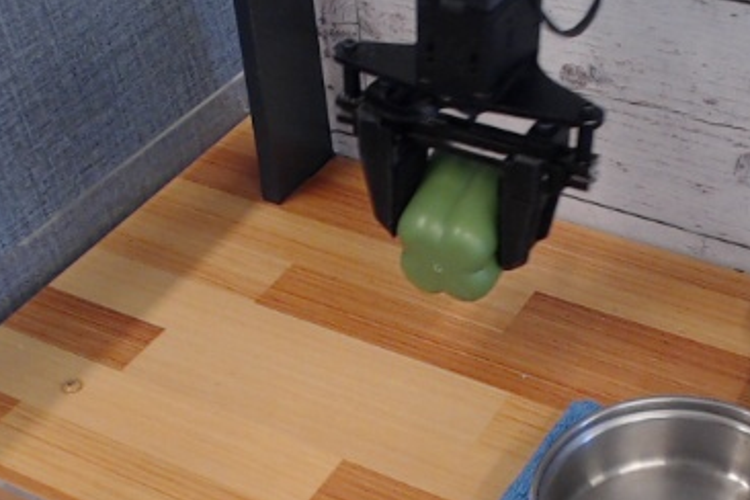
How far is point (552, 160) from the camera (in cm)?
43.9
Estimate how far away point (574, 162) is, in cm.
43.8
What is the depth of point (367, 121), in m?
0.45
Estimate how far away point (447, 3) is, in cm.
40.8
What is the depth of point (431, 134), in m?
0.45
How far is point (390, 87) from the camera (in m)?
0.45
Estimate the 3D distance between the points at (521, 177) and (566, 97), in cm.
3.2
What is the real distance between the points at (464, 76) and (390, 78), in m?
0.03
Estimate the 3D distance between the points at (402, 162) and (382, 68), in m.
0.04
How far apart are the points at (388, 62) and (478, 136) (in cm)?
4.1
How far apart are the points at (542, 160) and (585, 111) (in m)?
0.02
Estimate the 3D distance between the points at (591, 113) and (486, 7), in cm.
5.1
